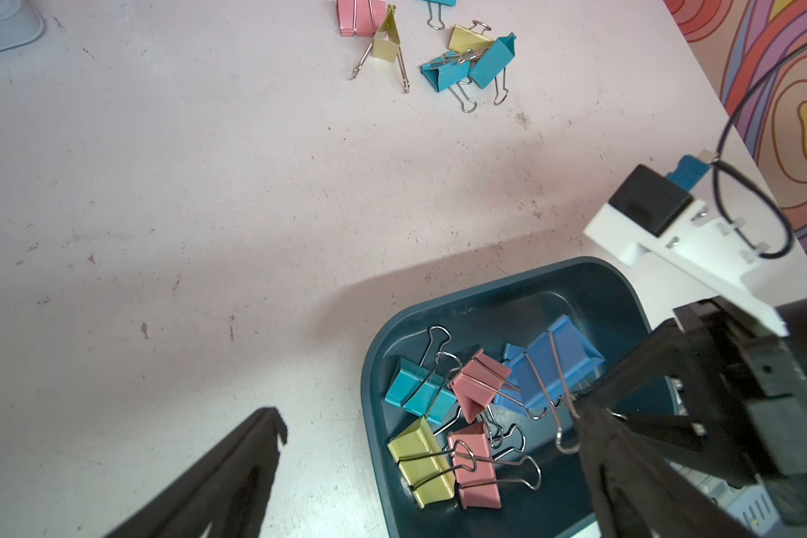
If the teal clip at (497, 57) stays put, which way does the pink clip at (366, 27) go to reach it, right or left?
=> right
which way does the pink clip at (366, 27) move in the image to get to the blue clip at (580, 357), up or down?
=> down
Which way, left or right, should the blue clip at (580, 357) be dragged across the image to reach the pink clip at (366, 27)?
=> left
